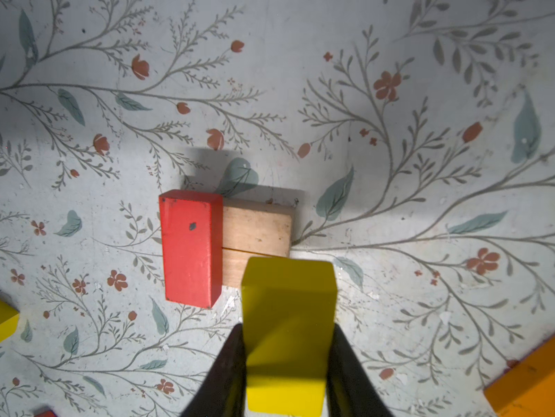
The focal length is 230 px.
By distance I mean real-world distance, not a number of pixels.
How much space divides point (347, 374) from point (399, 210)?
0.293 ft

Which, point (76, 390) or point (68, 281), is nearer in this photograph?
point (68, 281)

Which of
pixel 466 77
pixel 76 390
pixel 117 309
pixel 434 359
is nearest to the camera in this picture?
pixel 466 77

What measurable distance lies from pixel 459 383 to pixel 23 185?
0.327 metres

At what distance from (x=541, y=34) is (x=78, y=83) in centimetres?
24.2

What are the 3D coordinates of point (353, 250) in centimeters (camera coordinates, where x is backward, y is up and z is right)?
(-14.1, -2.4, 4.6)

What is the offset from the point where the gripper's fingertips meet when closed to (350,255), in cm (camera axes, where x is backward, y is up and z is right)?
(-4.6, 2.2, 4.1)

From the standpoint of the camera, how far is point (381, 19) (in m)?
0.107

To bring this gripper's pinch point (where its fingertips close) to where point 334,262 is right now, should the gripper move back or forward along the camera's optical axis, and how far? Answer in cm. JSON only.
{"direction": "forward", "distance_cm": 5.0}

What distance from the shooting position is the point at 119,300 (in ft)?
0.615

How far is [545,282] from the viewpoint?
0.124m

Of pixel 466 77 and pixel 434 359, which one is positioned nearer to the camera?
pixel 466 77

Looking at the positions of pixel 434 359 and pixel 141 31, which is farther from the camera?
pixel 434 359

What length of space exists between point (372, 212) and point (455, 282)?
6.4 cm

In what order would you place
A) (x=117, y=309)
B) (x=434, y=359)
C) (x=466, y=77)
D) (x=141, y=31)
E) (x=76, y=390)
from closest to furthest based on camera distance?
(x=466, y=77)
(x=141, y=31)
(x=434, y=359)
(x=117, y=309)
(x=76, y=390)

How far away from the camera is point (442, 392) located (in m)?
0.156

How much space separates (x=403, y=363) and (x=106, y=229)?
8.77 inches

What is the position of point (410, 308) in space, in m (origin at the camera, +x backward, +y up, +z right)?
(-0.143, -0.058, 0.084)

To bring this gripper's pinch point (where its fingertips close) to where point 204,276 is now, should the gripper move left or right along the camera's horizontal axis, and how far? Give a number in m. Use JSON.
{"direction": "left", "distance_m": 0.043}

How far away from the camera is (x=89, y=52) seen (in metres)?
0.138

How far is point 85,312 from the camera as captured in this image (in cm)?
19.8

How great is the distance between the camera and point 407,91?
0.113 meters

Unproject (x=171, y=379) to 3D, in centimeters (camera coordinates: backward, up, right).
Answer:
(-20.1, -13.3, -8.7)

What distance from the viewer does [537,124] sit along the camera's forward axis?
0.106m

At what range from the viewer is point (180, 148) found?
0.144 m

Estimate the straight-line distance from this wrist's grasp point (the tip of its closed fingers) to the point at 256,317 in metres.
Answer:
0.027
